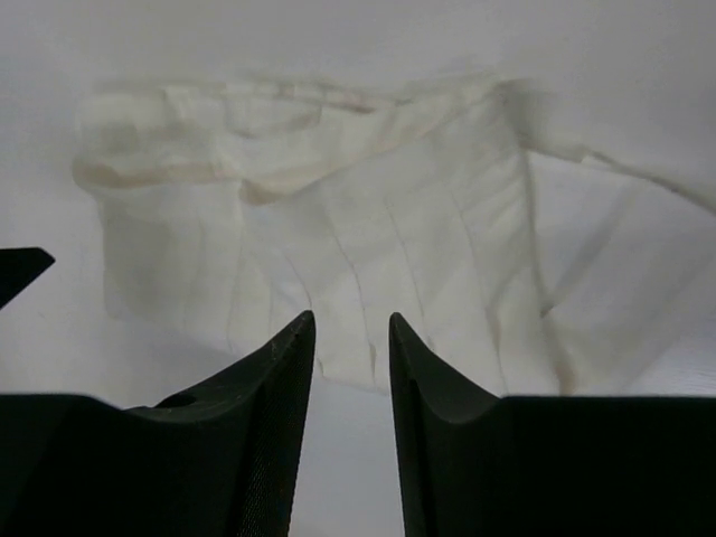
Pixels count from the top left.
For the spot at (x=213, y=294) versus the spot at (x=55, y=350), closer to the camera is the spot at (x=213, y=294).
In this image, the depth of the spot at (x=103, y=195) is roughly 39.6 cm.
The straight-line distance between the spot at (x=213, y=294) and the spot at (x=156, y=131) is 14.0 cm.
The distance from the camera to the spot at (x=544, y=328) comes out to 26.5 cm.
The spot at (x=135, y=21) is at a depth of 33.6 cm.
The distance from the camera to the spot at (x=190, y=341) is 39.2 cm.
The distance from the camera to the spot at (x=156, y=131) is 35.2 cm.
